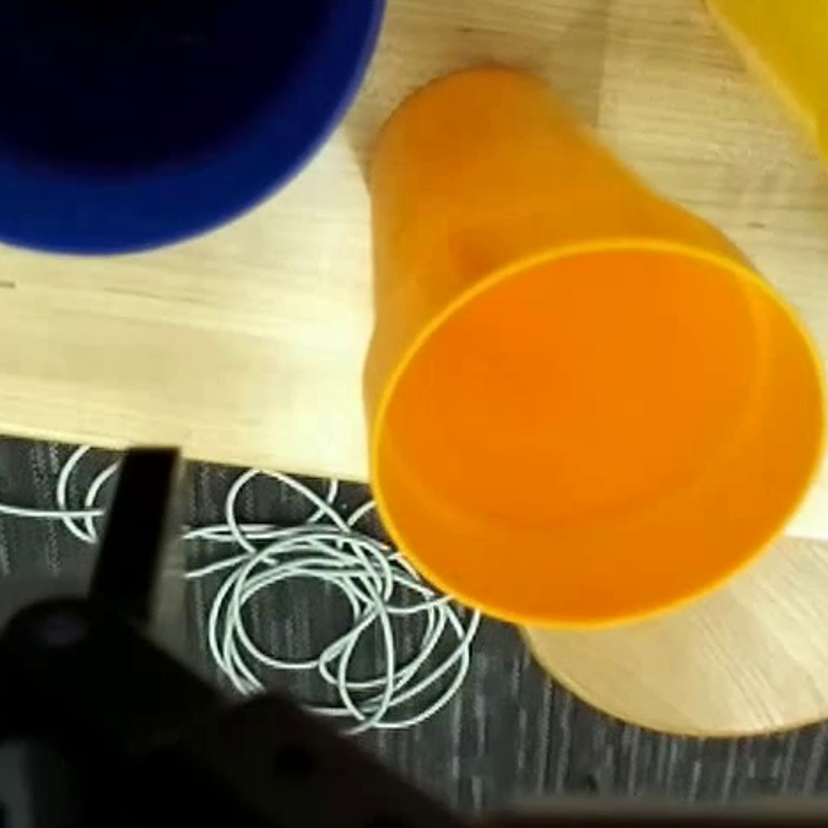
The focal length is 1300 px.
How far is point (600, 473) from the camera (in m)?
0.30
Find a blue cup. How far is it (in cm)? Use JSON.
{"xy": [78, 41], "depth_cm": 27.3}
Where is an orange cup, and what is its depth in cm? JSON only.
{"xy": [597, 404], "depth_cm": 30.3}
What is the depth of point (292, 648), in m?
1.73
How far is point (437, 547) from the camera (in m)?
0.27
